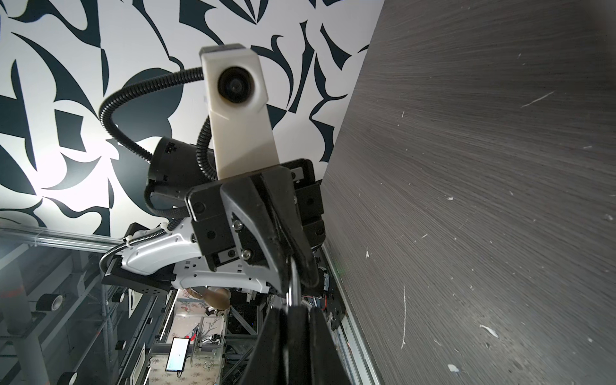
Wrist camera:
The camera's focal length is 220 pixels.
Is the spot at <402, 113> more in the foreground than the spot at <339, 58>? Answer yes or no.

yes

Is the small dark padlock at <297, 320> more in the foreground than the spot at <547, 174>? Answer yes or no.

yes

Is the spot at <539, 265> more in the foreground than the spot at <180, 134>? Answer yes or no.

yes

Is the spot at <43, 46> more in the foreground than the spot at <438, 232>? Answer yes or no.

no

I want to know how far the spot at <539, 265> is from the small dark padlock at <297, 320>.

approximately 23.3 centimeters

